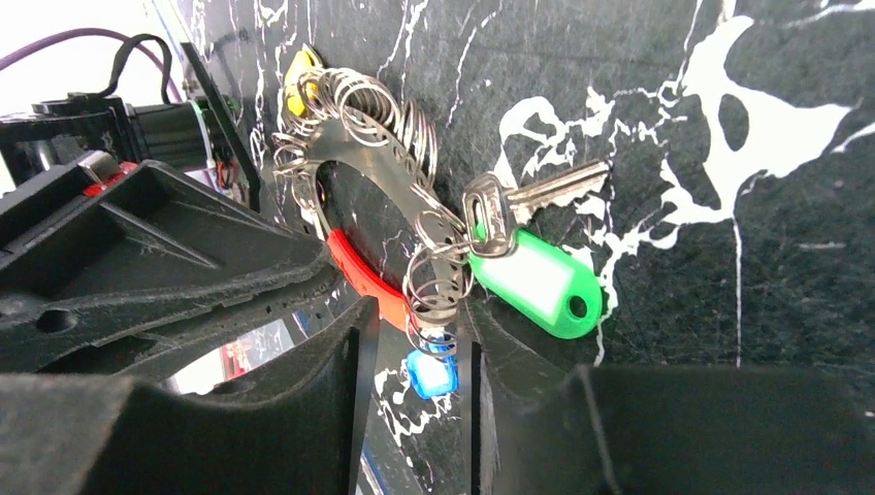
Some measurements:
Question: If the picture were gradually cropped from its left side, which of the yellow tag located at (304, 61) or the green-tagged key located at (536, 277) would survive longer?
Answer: the green-tagged key

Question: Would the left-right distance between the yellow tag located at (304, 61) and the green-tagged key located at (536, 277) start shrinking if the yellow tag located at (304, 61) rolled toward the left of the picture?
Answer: no

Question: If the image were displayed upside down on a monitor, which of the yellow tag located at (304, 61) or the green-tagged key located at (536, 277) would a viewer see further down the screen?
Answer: the yellow tag

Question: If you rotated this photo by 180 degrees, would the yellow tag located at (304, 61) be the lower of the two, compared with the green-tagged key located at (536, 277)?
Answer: yes

